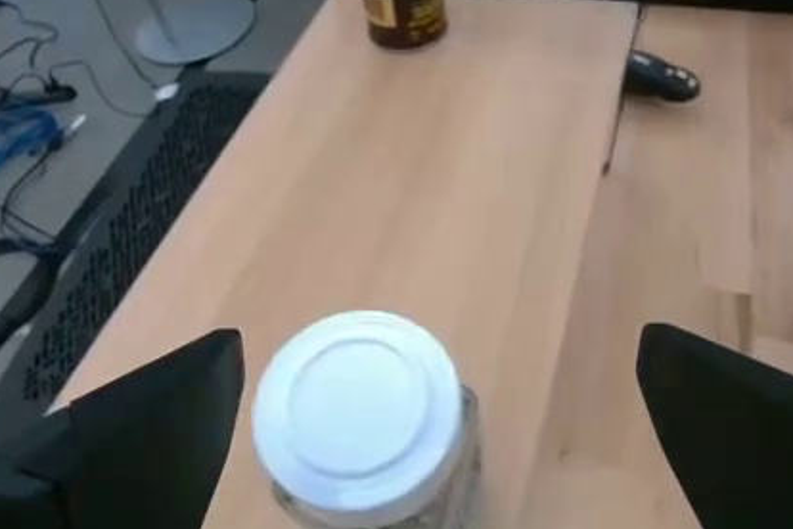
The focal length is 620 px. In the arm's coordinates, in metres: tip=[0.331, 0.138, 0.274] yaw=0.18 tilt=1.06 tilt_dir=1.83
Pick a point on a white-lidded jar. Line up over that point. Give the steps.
White-lidded jar: at (357, 418)
Where the gripper would land: (458, 418)
Gap right in the image ≈ -0.021 m
Gap up in the image ≈ 0.001 m
Image right, in the arm's axes = (cos(yaw), sin(yaw)) = (cos(0.18), sin(0.18)) = (0.984, 0.179)
Image up, in the arm's axes = (-sin(yaw), cos(yaw)) = (-0.179, 0.984)
Move = gap right × image right + gap up × image up = -0.021 × (0.984, 0.179) + 0.001 × (-0.179, 0.984) = (-0.021, -0.003) m
New position = tip + move = (0.331, 0.138) + (-0.021, -0.003) = (0.310, 0.135) m
Length of the move = √((-0.021)² + (-0.003)²) = 0.021 m
Lined up before the move (within 0.02 m)? 0.021 ≥ 0.02, so no
